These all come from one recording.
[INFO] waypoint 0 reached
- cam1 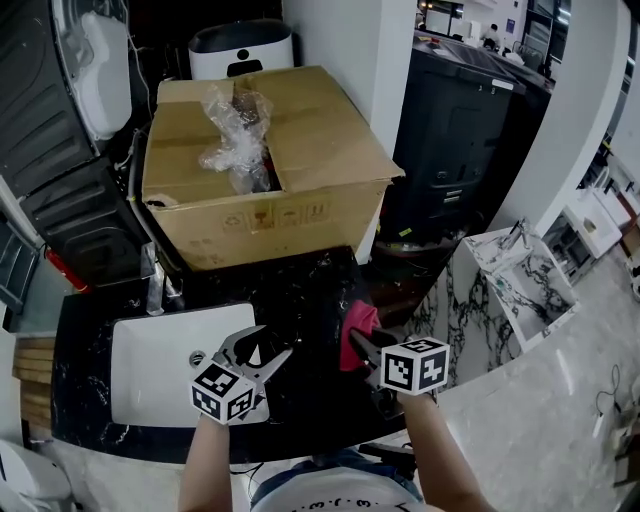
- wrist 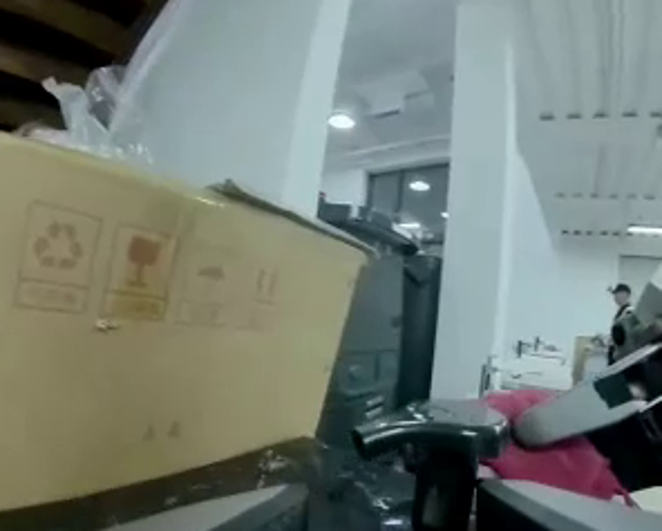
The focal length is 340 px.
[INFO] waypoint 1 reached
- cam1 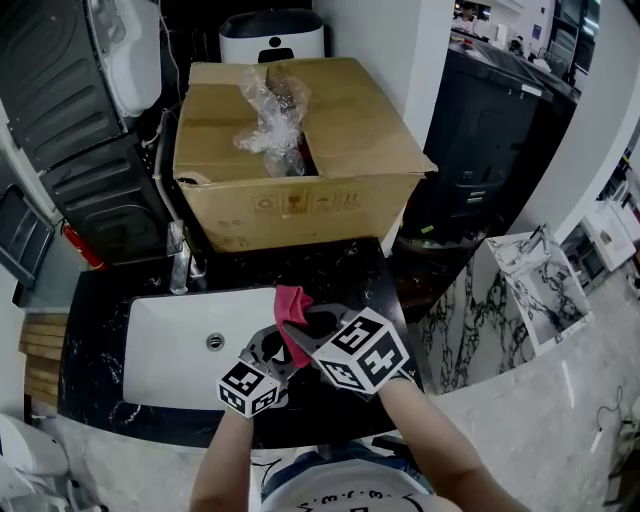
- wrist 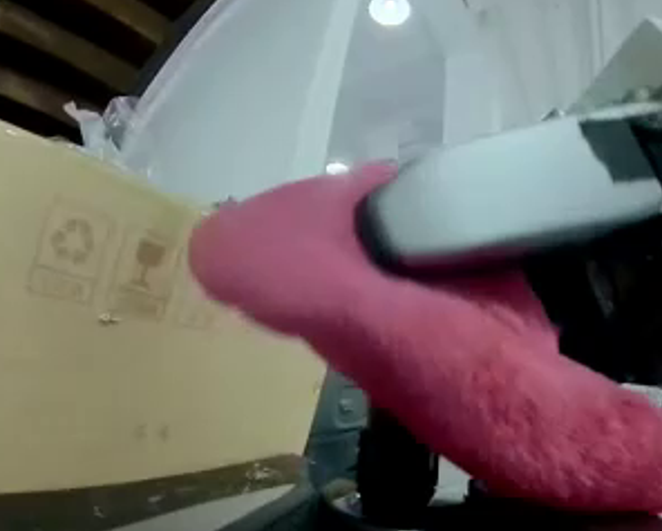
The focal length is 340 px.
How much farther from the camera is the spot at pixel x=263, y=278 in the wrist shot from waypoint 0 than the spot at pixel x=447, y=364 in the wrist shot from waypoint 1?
26.2 centimetres.

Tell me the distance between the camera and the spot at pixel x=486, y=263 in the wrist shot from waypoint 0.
121.7 centimetres.

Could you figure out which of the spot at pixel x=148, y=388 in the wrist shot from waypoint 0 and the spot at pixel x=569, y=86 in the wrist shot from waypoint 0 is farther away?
The spot at pixel x=569, y=86 in the wrist shot from waypoint 0.

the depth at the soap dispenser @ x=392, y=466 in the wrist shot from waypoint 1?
6.1 centimetres.

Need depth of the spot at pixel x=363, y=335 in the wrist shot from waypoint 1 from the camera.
8.4 centimetres.

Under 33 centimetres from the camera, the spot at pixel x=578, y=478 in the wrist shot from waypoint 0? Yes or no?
Yes.

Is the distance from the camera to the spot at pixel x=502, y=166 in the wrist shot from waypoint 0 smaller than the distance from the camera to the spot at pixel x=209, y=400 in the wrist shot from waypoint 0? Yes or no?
No.

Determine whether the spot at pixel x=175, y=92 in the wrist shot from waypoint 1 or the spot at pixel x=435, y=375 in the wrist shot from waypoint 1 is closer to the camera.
The spot at pixel x=435, y=375 in the wrist shot from waypoint 1.

